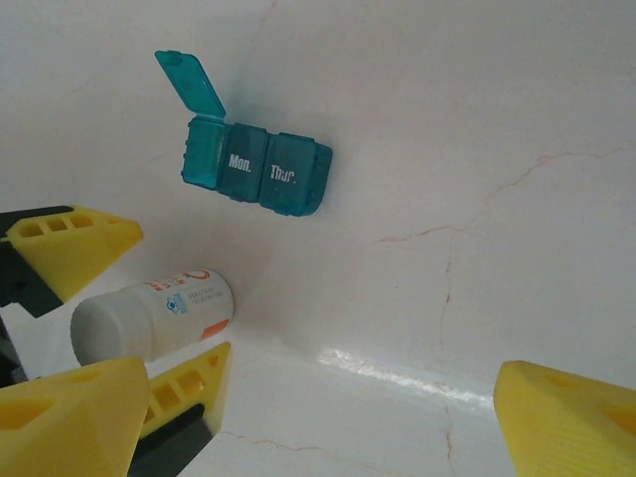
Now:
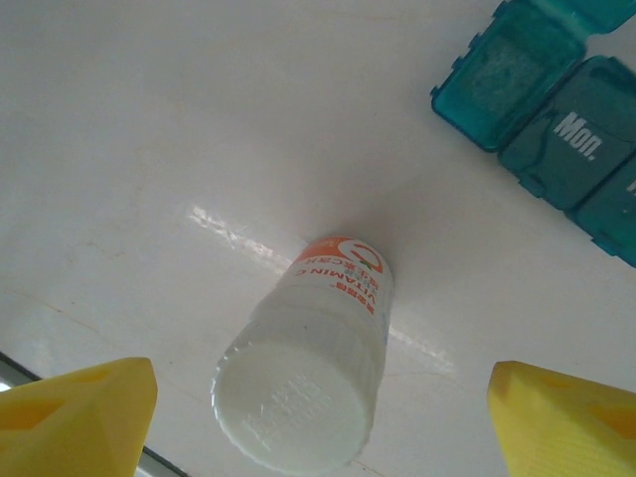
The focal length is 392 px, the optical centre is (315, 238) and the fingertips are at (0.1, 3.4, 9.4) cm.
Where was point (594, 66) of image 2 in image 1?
[230, 129]
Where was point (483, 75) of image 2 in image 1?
[196, 154]
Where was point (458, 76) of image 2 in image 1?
[187, 160]
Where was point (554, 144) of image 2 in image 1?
[233, 172]
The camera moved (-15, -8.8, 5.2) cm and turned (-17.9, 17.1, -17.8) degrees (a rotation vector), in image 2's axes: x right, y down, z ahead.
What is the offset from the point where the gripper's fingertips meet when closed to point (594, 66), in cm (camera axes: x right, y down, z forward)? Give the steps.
Match in image 1: (230, 129)
Lens distortion: small
Corrected for the turn = (230, 129) rotated by (17.9, -17.1, 17.8) degrees = (141, -94)
Disparity in x = 141 - 594 = -453 px
Pixels from centre = 141 - 315 = -174 px
Depth = (focal length × move right - pixels from centre × move ahead) / disparity = (392 × (-15) - (-174) × 5.2) / (-453) = (-5880 - (-904.8)) / (-453) = -4975.2 / (-453) = 11.0 cm
Right of the camera = (x - centre x) × depth / focal length = (594 - 315) × 11.0 / 392 = 7.8 cm
Down from the camera = (y - centre y) × depth / focal length = (66 - 238) × 11.0 / 392 = -4.8 cm
From the fingertips = (right, down, depth) - fingertips = (7.8, -4.8, 11.0) - (0.1, 3.4, 9.4) = (7.7, -8.2, 1.6) cm
Between the fingers? no
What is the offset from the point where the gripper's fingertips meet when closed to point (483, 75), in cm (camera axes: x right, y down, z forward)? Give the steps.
Match in image 1: (196, 154)
Lens distortion: small
Corrected for the turn = (196, 154) rotated by (17.9, -17.1, 17.8) degrees = (86, -81)
Disparity in x = 86 - 483 = -397 px
Pixels from centre = 86 - 315 = -229 px
Depth = (focal length × move right - pixels from centre × move ahead) / disparity = (392 × (-15) - (-229) × 5.2) / (-397) = (-5880 - (-1190.8)) / (-397) = -4689.2 / (-397) = 11.8 cm
Right of the camera = (x - centre x) × depth / focal length = (483 - 315) × 11.8 / 392 = 5.1 cm
Down from the camera = (y - centre y) × depth / focal length = (75 - 238) × 11.8 / 392 = -4.9 cm
From the fingertips = (right, down, depth) - fingertips = (5.1, -4.9, 11.8) - (0.1, 3.4, 9.4) = (5.0, -8.3, 2.4) cm
Between the fingers? no
